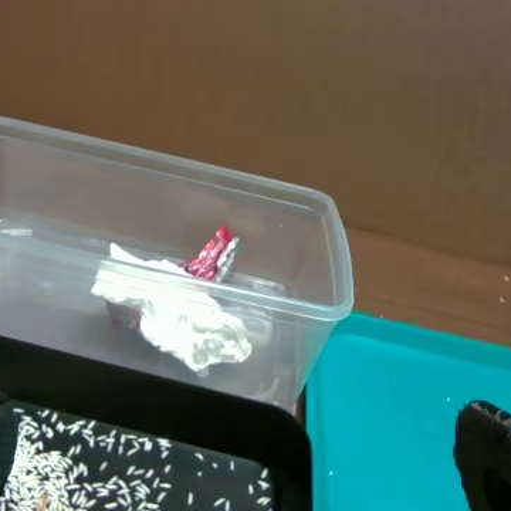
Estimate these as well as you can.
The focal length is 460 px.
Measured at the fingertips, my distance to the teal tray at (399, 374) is 32.0cm.
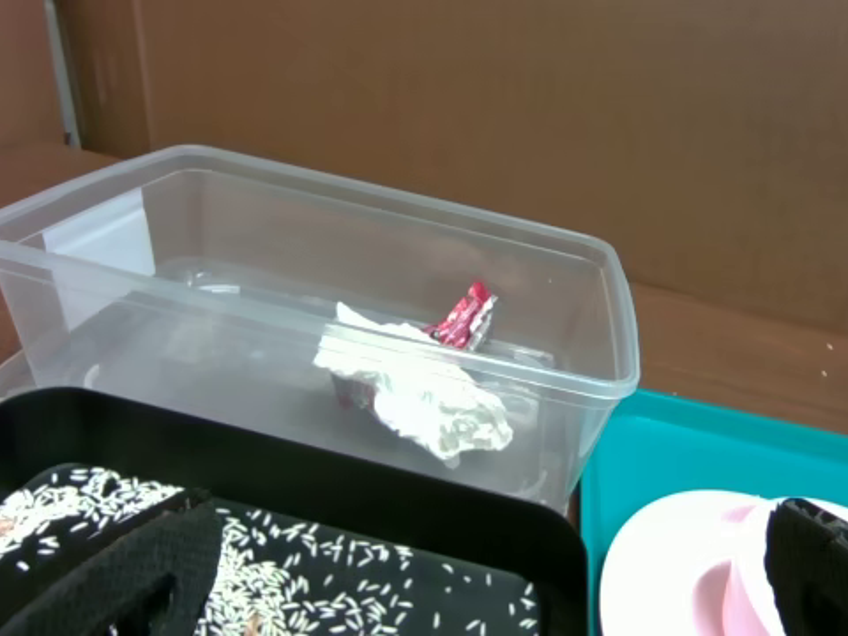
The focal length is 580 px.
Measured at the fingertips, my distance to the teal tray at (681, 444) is 32.9cm.
